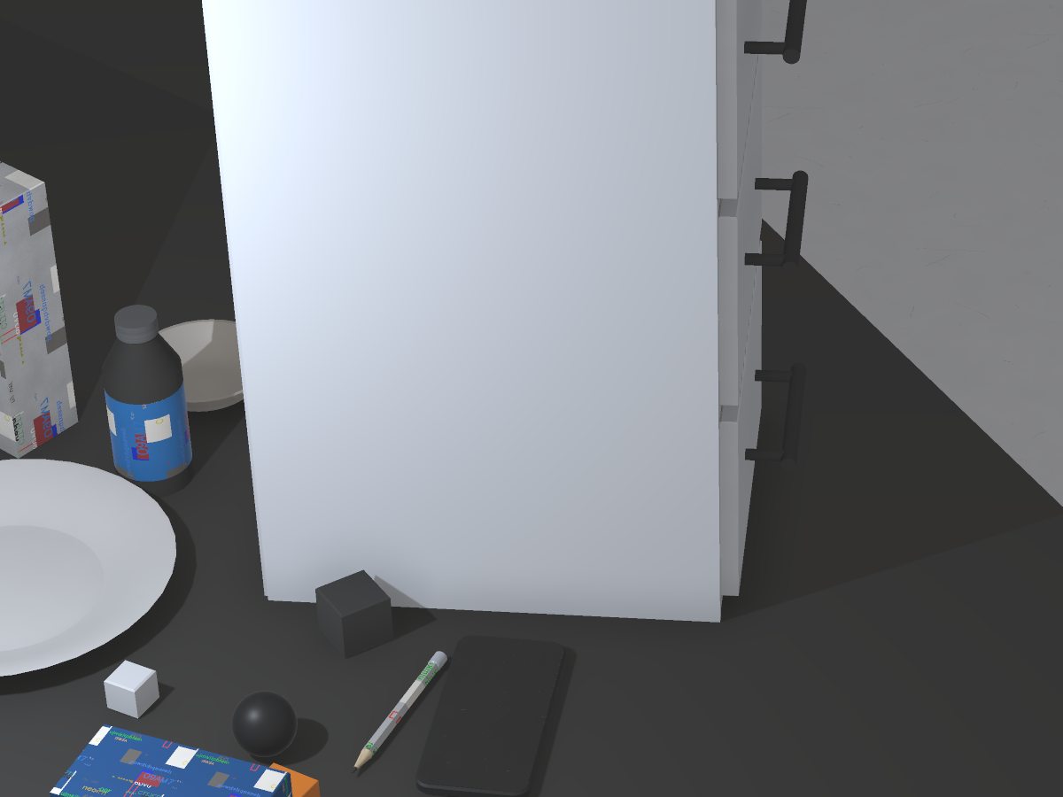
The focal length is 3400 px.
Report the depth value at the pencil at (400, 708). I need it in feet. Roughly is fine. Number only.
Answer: 7
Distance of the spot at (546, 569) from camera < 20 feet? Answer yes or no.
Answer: yes
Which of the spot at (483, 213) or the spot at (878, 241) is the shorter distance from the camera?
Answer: spot at (483, 213)
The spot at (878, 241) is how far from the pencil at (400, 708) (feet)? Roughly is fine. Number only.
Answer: 6
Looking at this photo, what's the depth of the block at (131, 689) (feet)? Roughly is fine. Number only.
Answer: 7
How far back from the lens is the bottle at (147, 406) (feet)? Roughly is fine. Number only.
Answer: 8
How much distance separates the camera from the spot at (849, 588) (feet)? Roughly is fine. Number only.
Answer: 8
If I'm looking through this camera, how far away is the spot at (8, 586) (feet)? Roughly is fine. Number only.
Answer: 8
